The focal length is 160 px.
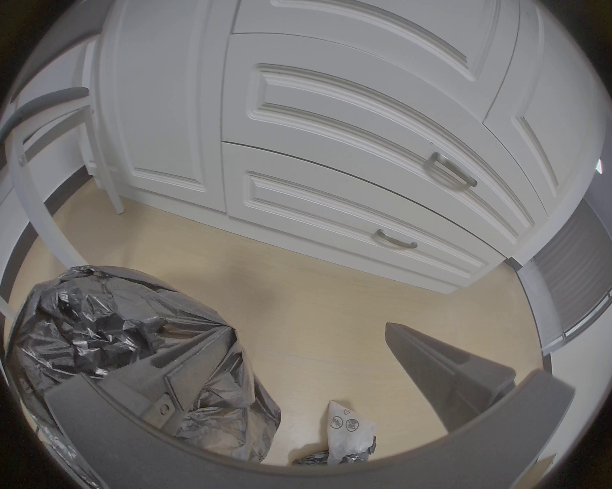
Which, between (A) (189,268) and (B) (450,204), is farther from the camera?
(A) (189,268)

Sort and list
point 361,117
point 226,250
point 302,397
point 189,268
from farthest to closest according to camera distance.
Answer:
point 226,250 → point 189,268 → point 302,397 → point 361,117

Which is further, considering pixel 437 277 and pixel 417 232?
pixel 437 277

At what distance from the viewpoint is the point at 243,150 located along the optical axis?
260mm

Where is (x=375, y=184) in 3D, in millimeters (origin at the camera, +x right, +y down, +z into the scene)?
(123, -106, 269)

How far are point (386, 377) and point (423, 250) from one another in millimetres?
316

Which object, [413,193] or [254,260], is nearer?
[413,193]

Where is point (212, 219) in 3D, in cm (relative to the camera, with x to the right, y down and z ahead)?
(-26.2, -7.1, 42.1)

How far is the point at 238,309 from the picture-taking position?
13.12 inches

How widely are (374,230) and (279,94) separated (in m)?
0.308

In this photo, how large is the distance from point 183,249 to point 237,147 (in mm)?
305

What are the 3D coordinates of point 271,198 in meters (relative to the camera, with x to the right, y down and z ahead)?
(-0.072, -0.096, 0.330)

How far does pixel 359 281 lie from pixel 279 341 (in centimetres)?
27.0

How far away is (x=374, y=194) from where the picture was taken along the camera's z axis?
0.925ft

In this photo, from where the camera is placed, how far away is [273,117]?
21.3cm

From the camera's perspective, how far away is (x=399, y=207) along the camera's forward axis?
290mm

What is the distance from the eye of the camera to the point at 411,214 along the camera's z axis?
0.294m

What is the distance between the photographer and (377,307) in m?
0.415

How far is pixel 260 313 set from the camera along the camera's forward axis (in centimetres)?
34.1

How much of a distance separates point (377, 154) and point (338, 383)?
434 millimetres

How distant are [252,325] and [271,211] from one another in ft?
0.823

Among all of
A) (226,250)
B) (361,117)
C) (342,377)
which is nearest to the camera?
(361,117)

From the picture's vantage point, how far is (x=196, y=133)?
239mm
